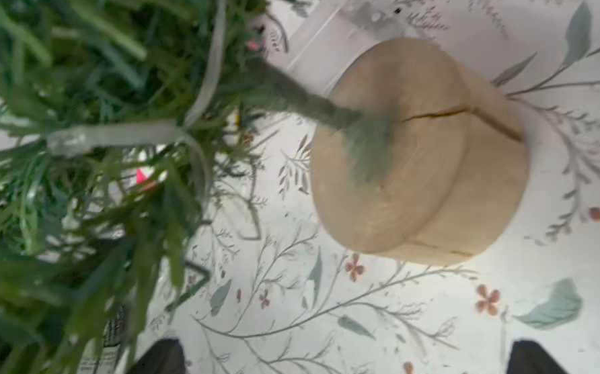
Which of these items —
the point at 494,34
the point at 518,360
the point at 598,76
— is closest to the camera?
the point at 518,360

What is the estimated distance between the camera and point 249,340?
0.333 metres

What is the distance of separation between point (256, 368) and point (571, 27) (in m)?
0.267

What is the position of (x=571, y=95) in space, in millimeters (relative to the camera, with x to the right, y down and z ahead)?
(119, -37, 182)

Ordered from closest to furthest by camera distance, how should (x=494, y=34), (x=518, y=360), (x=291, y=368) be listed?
(x=518, y=360)
(x=494, y=34)
(x=291, y=368)

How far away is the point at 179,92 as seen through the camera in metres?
0.105

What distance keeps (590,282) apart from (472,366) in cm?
6.2

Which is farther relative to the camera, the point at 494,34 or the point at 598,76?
the point at 494,34

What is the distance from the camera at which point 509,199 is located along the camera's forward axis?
0.190 metres

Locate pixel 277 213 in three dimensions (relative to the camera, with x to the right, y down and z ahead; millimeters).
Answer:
(-15, 15, 338)

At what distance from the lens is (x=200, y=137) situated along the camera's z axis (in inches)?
4.43

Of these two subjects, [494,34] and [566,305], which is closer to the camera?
[566,305]

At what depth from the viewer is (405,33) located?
10.56 inches

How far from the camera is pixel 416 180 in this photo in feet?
0.585

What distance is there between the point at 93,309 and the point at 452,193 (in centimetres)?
12.7

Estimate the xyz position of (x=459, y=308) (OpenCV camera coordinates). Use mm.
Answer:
(74, 51, 211)

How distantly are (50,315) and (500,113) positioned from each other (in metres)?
0.168

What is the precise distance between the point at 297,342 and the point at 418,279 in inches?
3.82

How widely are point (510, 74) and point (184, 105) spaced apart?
0.167 m

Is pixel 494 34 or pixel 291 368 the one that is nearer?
pixel 494 34

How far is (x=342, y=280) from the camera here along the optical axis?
0.898 ft

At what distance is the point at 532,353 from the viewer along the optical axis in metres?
0.089

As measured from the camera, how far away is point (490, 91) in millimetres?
186
